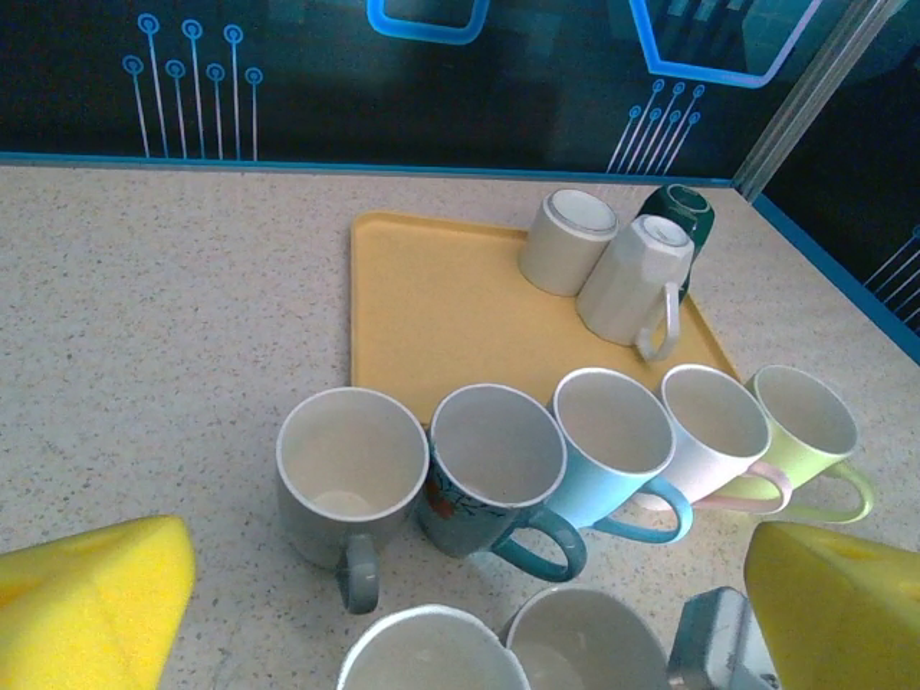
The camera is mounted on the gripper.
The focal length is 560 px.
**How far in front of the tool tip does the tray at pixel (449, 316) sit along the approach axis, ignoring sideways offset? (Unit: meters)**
Around 0.412 m to go.

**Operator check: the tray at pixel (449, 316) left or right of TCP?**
For the tray at pixel (449, 316), it's left.

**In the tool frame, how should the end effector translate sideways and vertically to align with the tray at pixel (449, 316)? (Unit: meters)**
Move 0.019 m left and 0.143 m down.

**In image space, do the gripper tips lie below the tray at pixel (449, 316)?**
Yes.

